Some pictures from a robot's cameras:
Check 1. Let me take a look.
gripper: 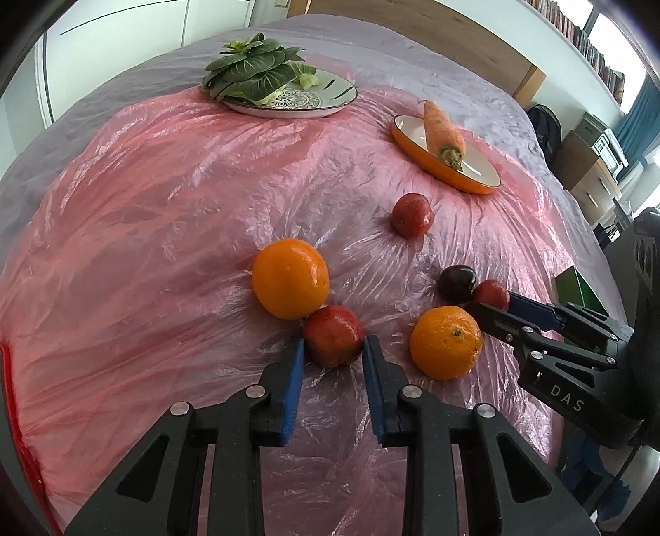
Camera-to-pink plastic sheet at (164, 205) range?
Estimated at 5.0 inches.
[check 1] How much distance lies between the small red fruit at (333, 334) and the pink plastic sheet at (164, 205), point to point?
5.0 inches or so.
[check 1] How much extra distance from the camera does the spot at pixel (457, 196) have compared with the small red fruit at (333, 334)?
Estimated 5.0 inches.
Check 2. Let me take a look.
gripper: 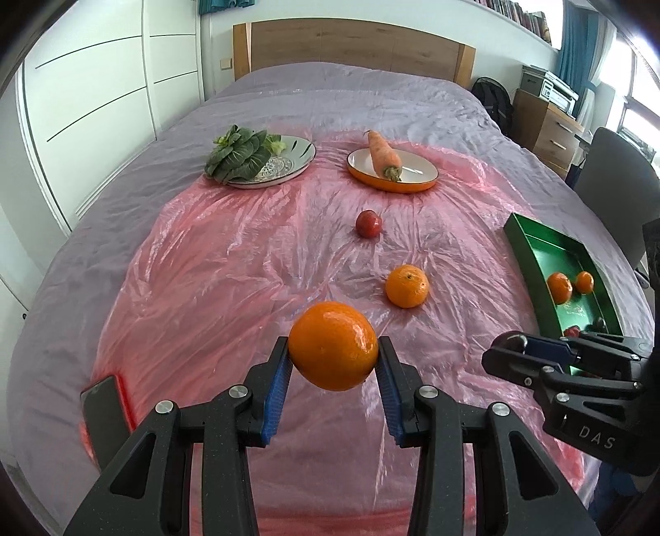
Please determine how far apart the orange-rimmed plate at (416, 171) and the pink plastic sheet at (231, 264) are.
I'd say 14.6 inches.
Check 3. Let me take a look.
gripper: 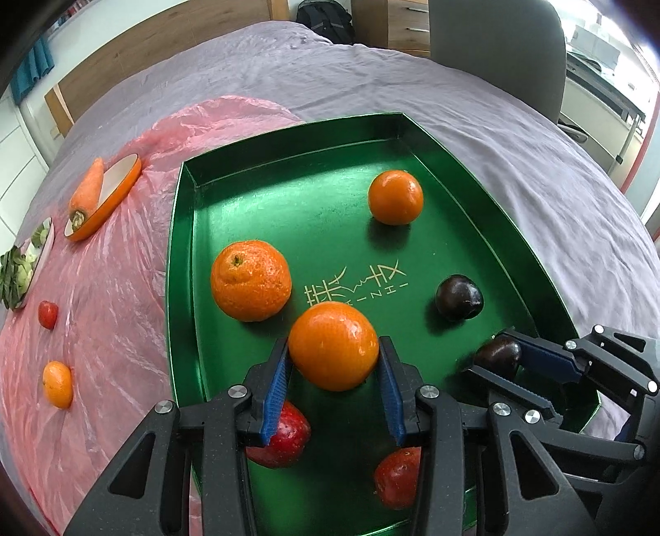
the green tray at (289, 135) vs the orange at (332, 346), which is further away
The green tray is farther.
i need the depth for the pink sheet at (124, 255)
Around 6.9 inches.
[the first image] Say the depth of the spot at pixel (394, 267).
That's 6.5 inches.
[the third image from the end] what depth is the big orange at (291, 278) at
4.6 inches, roughly.
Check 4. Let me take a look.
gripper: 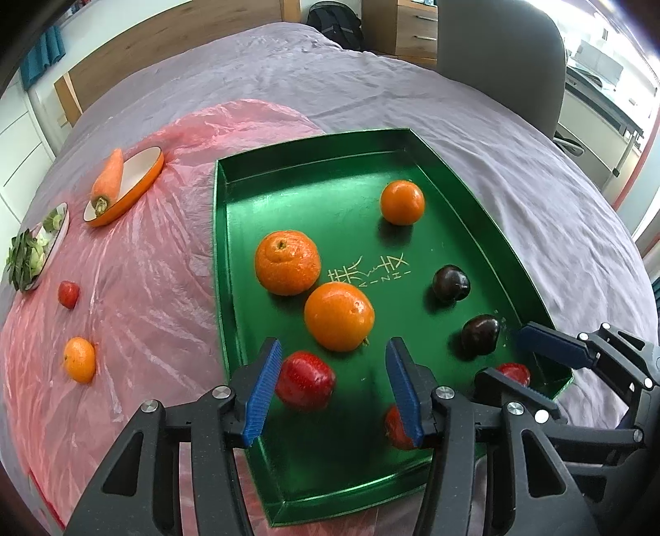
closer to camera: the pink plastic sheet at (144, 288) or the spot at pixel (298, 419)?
That would be the spot at pixel (298, 419).
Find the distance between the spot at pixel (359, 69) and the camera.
It's about 19.1 inches away.
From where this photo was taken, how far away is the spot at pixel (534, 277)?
It's about 6.9 inches away.
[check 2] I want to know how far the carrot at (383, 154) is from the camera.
About 15.2 inches from the camera.
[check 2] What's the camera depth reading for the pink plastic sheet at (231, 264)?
10.2 inches or so.
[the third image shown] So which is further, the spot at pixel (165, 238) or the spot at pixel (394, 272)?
The farther one is the spot at pixel (165, 238).
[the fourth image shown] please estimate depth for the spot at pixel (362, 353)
Estimated at 6.3 inches.
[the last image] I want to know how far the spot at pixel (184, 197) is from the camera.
Roughly 9.2 inches.
